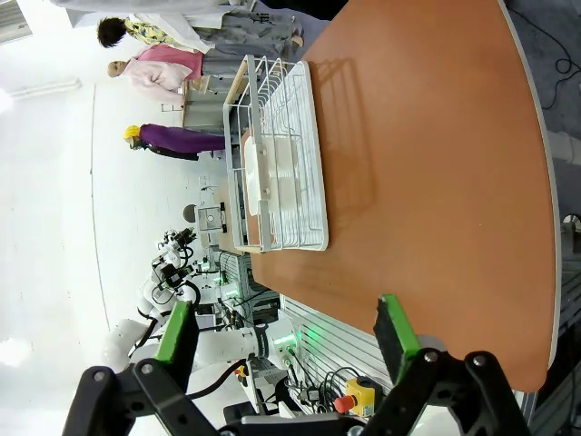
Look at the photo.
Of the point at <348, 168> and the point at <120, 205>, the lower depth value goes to the point at <348, 168>.
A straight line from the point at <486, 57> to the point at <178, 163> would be 5.071 m long.
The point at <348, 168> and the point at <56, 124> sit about 5.227 m from each other.
